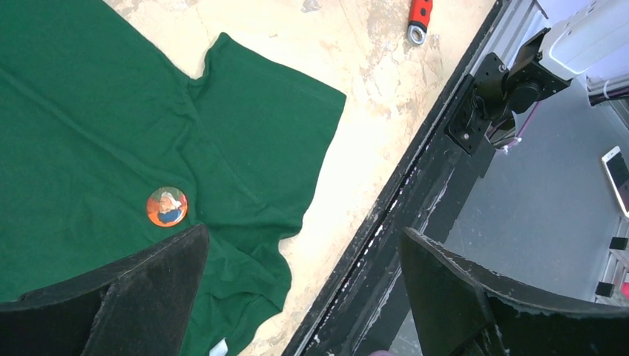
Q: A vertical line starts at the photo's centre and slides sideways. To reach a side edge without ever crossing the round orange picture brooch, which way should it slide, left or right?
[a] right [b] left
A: [a] right
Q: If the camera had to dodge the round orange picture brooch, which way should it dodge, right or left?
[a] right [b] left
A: [a] right
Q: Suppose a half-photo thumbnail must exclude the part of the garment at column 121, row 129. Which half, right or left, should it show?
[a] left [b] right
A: [b] right
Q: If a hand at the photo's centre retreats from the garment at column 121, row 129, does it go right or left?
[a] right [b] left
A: [a] right
